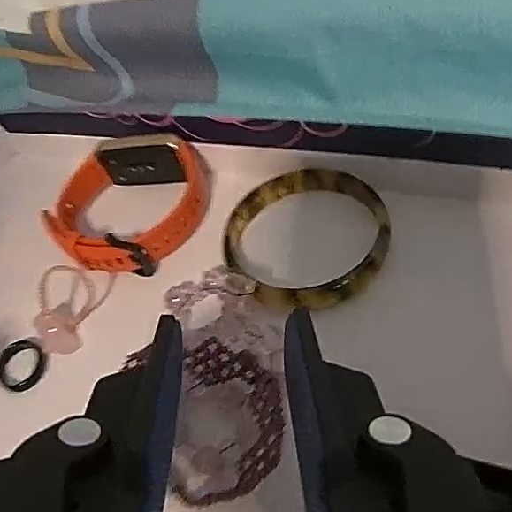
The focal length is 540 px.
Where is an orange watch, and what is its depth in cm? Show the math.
Position in the image: (172, 230)
Edge pixels: (74, 260), (192, 145)
Span in the image = √((192 - 74)² + (260 - 145)²) = 165 px
Actual span ≈ 6.7 cm
Depth = focal length · actual span / span in the image = 540 · 6.7 / 165 = 21.9 cm
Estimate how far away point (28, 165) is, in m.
0.288
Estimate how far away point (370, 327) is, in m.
0.167
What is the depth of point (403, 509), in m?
0.062
